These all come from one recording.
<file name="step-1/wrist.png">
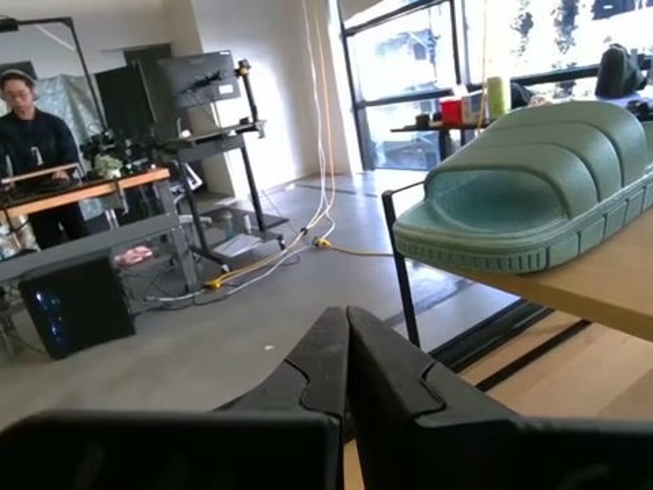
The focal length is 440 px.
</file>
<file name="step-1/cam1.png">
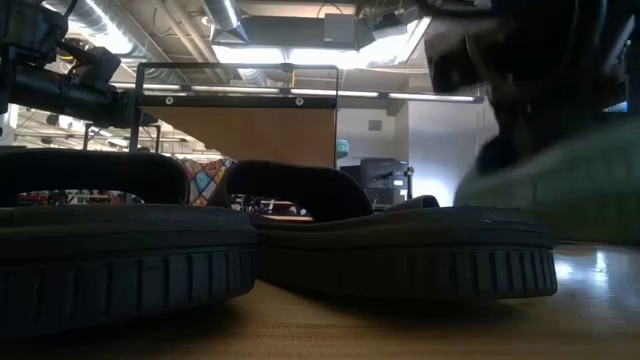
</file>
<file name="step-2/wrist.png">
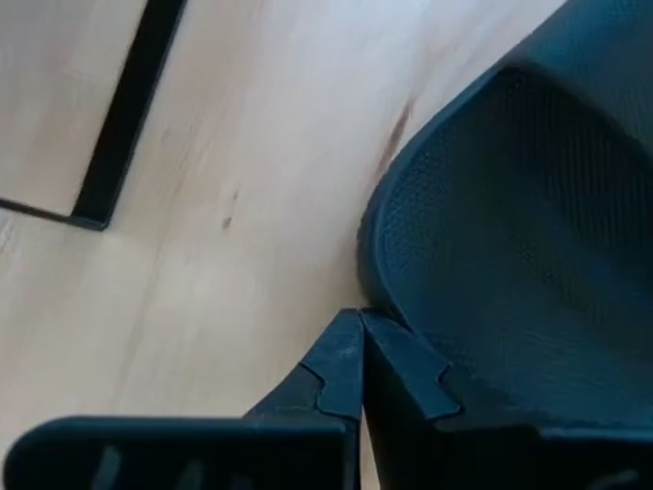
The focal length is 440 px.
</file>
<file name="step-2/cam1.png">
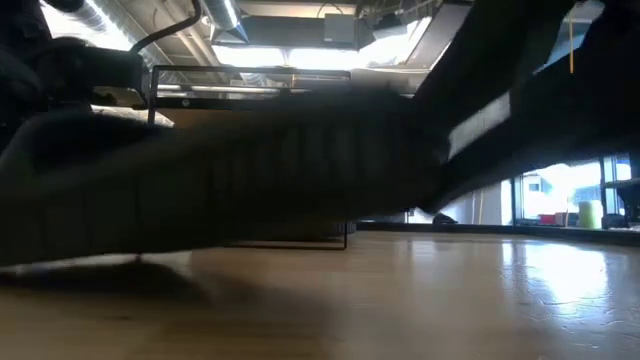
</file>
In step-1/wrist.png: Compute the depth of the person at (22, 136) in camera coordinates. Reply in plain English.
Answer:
Estimated at 2.44 m.
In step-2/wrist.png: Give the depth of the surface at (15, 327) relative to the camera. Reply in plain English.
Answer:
I'd say 0.11 m.
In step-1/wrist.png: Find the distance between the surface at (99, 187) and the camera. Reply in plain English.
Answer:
I'd say 2.37 m.
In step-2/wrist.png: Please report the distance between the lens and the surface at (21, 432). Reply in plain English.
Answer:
Approximately 0.11 m.
